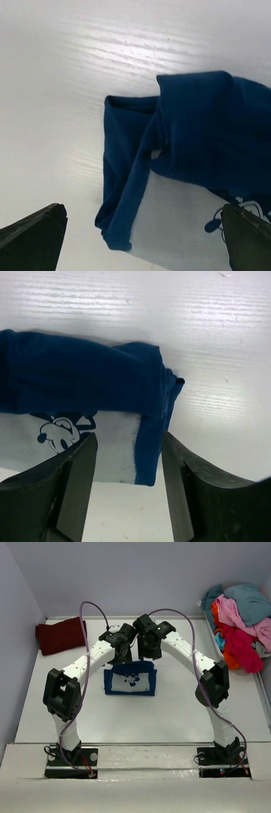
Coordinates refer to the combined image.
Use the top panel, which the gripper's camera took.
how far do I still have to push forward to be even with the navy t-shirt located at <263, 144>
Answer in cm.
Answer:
6.4 cm or so.
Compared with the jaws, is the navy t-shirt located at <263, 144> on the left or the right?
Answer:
Hmm, right.
